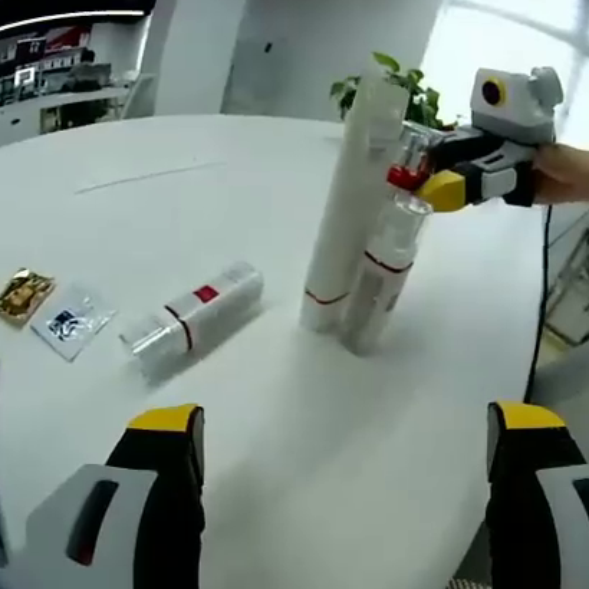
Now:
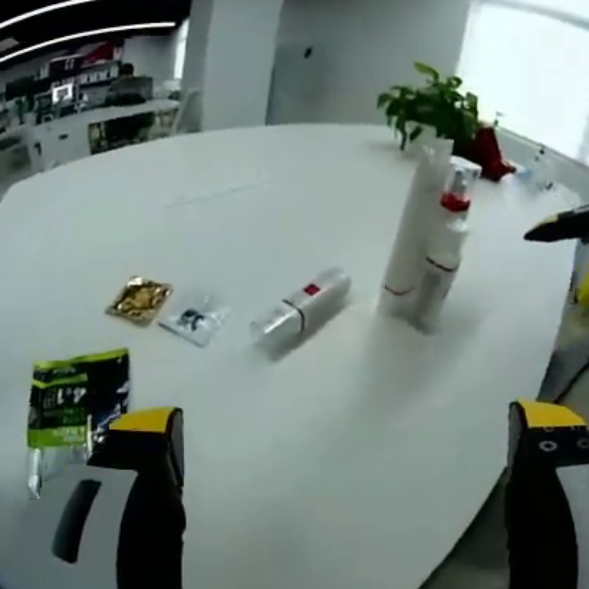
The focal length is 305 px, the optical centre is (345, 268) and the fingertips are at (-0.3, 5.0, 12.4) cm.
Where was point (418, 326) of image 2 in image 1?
[352, 346]
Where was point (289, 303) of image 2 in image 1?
[173, 312]
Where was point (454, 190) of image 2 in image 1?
[408, 162]
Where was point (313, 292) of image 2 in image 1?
[208, 297]
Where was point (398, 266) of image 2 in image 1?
[325, 263]
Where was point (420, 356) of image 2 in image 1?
[352, 386]
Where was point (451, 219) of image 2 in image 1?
[403, 198]
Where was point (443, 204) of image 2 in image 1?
[391, 180]
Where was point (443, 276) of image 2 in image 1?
[388, 279]
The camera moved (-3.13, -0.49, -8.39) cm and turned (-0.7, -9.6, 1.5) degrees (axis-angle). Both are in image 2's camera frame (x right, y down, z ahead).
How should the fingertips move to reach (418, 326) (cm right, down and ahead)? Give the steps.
Match in image 1: (352, 346)
Lens distortion: too large to triangulate
Depth by eye ≈ 31.4 cm
Right of the camera ≈ 7.8 cm
Down from the camera ≈ 6.2 cm
Offset = (right, down, depth) − fingertips = (7.8, 6.2, 31.4) − (-0.3, 5.0, 12.4) = (8.1, 1.2, 19.0) cm
Between the fingers? no
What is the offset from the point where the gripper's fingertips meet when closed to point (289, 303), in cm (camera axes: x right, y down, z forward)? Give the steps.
Match in image 1: (173, 312)
Lens distortion: too large to triangulate
Depth by eye ≈ 27.8 cm
Right of the camera = (x − centre x) × depth ÷ focal length = (289 − 345) × 27.8 ÷ 305 = -5.1 cm
Down from the camera = (y − centre y) × depth ÷ focal length = (303 − 268) × 27.8 ÷ 305 = 3.2 cm
Offset = (right, down, depth) − fingertips = (-5.1, 3.2, 27.8) − (-0.3, 5.0, 12.4) = (-4.8, -1.8, 15.4) cm
Between the fingers? no
